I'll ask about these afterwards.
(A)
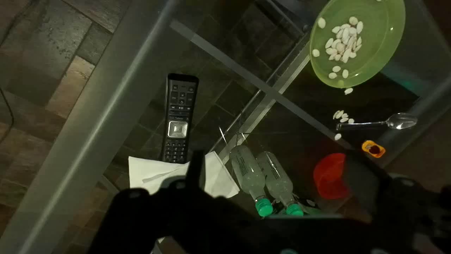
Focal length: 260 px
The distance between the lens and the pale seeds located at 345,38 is 47.0 cm.
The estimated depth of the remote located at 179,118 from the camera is 45.3 cm.
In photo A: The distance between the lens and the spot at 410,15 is 48.5 cm.
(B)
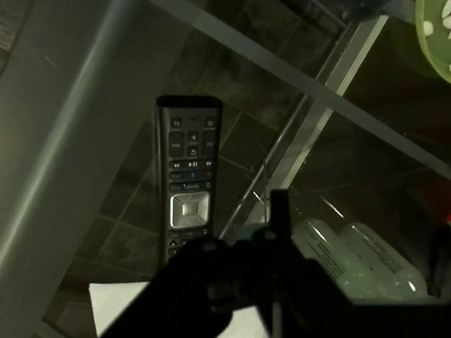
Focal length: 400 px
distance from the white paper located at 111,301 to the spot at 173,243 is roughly 8.8 cm
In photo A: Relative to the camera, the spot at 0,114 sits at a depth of 111.7 cm.
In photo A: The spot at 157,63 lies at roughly 43.2 cm from the camera.
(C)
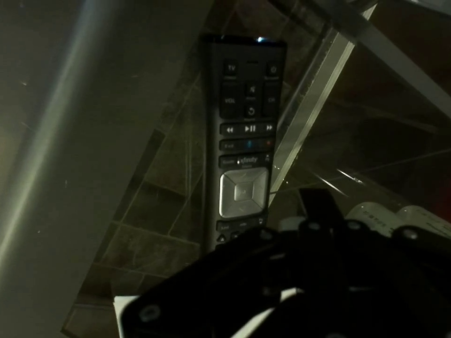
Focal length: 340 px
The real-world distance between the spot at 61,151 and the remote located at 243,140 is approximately 10.5 cm.
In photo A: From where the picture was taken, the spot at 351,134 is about 61.0 cm away.
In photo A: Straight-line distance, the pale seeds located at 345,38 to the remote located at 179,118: 33.3 cm.
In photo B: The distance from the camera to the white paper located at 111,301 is 38.4 cm.
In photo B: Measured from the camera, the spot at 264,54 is 35.1 cm away.
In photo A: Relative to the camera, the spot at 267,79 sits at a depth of 49.8 cm.
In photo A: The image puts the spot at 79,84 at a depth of 112.7 cm.
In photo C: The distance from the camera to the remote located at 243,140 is 20.8 cm.
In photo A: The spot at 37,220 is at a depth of 54.8 cm.
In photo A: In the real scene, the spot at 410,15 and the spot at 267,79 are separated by 29.1 cm, point to point.
